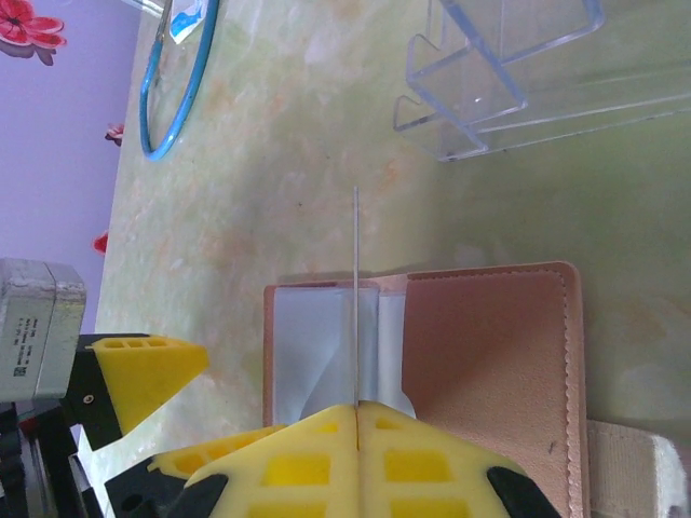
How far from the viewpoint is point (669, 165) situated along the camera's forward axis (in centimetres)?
10.4

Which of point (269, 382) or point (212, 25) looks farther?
point (212, 25)

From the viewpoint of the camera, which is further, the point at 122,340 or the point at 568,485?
the point at 122,340

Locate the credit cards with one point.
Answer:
(355, 270)

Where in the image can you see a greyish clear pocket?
(313,345)

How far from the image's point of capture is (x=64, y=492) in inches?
6.27

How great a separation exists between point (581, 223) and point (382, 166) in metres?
0.088

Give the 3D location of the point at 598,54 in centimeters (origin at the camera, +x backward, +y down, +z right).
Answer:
(-12.0, -5.9, 7.2)

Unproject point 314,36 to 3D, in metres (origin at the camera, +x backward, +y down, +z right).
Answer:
(-0.239, -0.128, -0.019)

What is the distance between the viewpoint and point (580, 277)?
0.381 ft

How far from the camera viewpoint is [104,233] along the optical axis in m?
0.646

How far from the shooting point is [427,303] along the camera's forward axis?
0.504 feet

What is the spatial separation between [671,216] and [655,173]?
0.012m

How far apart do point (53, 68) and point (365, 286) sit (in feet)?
2.213

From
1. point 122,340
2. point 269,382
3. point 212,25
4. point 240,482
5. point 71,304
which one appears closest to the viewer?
point 240,482

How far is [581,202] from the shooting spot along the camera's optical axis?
0.119 metres

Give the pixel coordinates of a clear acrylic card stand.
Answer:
[507, 76]

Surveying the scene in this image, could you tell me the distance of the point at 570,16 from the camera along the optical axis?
0.418ft

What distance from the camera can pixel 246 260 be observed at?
26.6 cm

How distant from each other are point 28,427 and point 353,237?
15.5 centimetres
